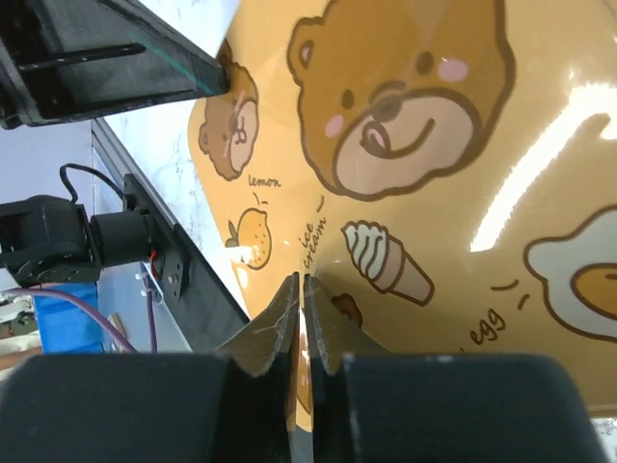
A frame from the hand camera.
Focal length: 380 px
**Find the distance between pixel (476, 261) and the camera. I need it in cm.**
9.7

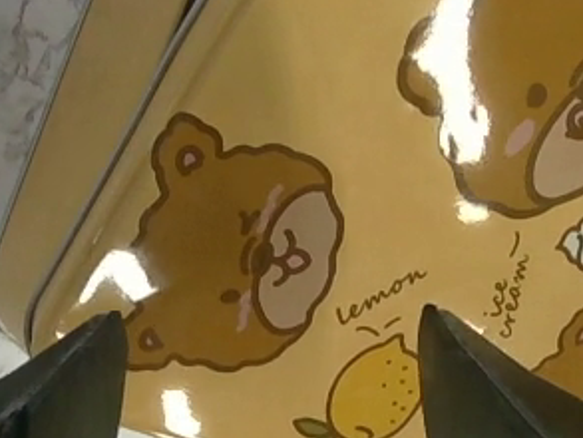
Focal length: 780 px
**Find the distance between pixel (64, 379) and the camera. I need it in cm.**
10.7

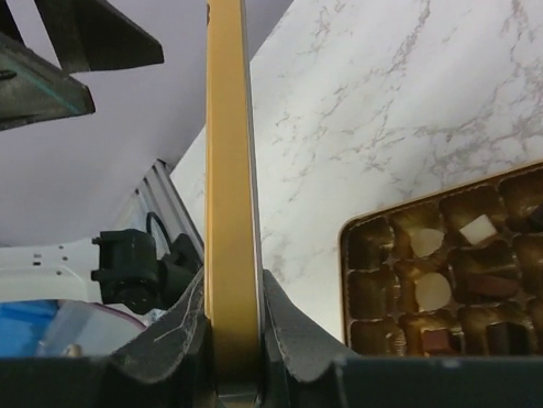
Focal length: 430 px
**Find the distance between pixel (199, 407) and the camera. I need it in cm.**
7.0

